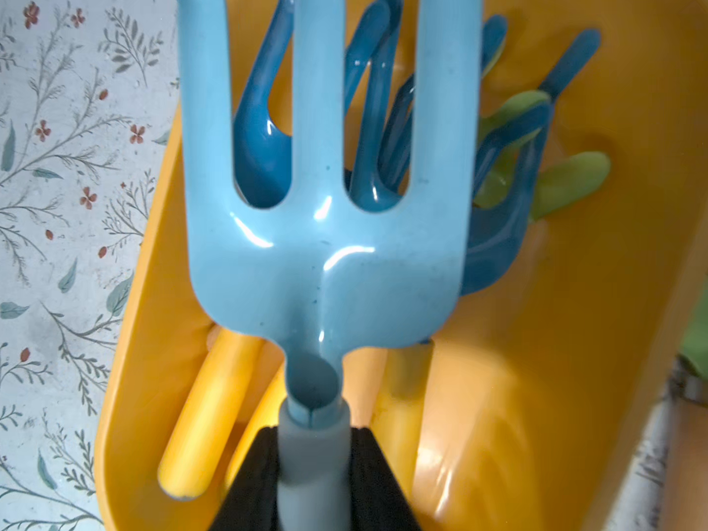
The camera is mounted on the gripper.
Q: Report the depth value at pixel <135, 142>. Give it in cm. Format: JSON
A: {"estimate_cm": 20.2}
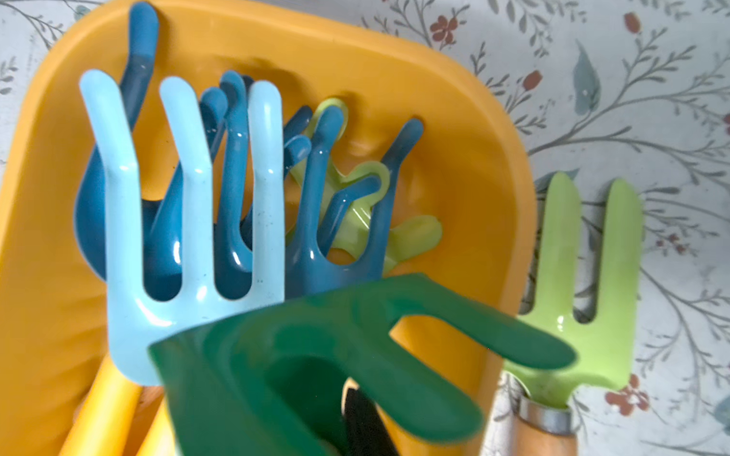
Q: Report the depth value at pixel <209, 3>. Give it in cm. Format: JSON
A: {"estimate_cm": 9.9}
